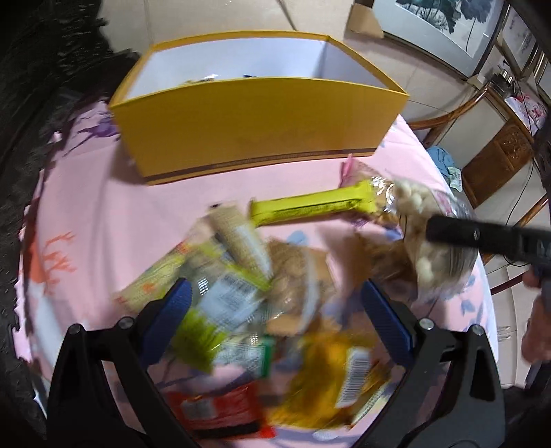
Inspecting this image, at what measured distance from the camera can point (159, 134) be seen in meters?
0.172

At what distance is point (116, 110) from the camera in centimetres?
12.8

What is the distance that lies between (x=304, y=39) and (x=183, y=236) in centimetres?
39.0

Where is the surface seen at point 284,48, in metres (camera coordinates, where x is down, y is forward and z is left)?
(-0.316, 0.298, -0.017)

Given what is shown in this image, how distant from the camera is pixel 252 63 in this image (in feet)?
1.037

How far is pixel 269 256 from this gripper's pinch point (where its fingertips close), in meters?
0.049

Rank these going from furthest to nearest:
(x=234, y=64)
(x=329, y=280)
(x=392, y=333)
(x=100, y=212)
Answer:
(x=234, y=64) > (x=100, y=212) > (x=329, y=280) > (x=392, y=333)

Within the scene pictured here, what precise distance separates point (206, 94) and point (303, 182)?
0.503 feet

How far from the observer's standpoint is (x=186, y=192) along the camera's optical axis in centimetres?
23.3

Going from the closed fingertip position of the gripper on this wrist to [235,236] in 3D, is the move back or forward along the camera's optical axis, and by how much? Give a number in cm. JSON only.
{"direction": "forward", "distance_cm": 5.7}

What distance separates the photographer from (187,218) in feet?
0.717

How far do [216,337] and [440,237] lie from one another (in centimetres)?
17.4

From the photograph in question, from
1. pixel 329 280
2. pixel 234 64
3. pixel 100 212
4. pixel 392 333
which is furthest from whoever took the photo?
pixel 234 64

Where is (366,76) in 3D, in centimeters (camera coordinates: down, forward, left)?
(-21.5, 24.4, -13.8)

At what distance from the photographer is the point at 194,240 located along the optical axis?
196 mm

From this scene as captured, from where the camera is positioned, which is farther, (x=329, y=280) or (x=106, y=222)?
(x=106, y=222)

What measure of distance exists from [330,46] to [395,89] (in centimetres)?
18.6

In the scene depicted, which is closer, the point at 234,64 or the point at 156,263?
the point at 156,263

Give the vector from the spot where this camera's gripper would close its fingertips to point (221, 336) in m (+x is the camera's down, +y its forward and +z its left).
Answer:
(0.053, 0.007, 0.040)

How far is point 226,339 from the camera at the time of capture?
0.460 ft

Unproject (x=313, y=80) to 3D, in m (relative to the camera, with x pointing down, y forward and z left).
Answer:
(-0.127, 0.161, -0.035)

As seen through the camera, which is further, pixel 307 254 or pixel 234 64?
pixel 234 64

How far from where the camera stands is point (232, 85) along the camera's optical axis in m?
0.150

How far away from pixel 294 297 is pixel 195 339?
0.085 metres

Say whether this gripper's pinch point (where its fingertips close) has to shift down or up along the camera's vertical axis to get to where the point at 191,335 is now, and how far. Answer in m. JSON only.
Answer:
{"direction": "down", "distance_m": 0.055}

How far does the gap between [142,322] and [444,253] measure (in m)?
0.177

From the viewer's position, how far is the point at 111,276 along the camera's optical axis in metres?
0.173
